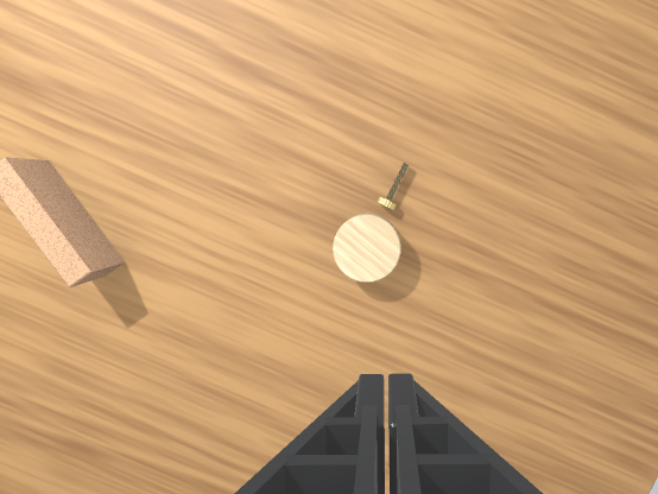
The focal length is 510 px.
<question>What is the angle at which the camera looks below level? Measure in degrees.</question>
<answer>~81°</answer>
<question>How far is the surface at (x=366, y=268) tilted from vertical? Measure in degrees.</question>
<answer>~90°</answer>
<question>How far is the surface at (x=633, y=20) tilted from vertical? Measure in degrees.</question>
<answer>~90°</answer>
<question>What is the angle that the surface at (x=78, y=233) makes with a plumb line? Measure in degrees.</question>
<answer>~0°</answer>
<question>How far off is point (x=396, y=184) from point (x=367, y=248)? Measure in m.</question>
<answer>~0.045 meters</answer>
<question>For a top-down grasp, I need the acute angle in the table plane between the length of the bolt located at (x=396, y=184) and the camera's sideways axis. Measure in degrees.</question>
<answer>~64°</answer>
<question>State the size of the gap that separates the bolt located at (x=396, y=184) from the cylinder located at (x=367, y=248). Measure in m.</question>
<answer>~0.007 meters</answer>
